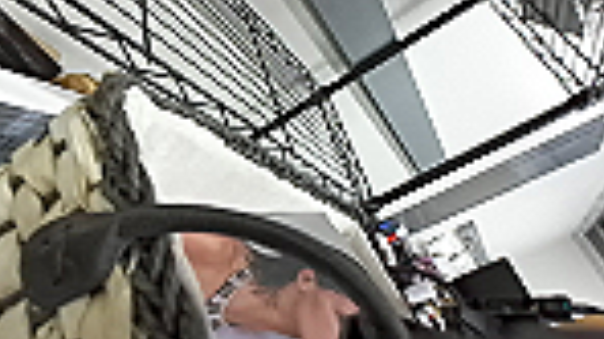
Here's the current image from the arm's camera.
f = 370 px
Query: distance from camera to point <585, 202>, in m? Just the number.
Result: 3.31
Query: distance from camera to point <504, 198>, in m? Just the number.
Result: 2.39
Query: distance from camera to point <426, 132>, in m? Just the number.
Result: 1.29
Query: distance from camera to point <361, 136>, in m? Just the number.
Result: 1.26
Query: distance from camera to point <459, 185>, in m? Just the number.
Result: 1.94
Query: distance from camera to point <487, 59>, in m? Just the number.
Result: 1.09
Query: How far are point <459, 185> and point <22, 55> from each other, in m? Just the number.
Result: 1.93
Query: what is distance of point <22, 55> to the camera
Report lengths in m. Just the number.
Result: 0.39
